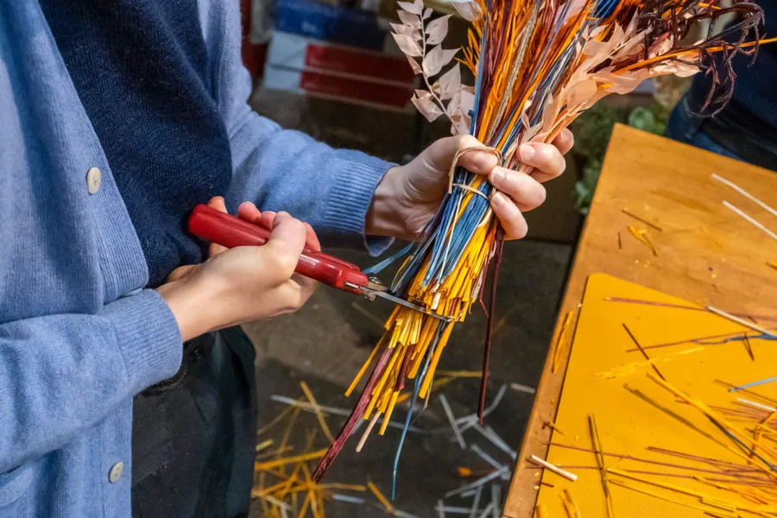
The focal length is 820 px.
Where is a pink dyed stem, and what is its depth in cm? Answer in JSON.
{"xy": [352, 418], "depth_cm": 61.8}
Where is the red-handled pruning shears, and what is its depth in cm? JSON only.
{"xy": [306, 262], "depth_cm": 60.5}
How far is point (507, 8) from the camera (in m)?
0.57
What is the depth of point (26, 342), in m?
0.51
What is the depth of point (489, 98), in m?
0.59
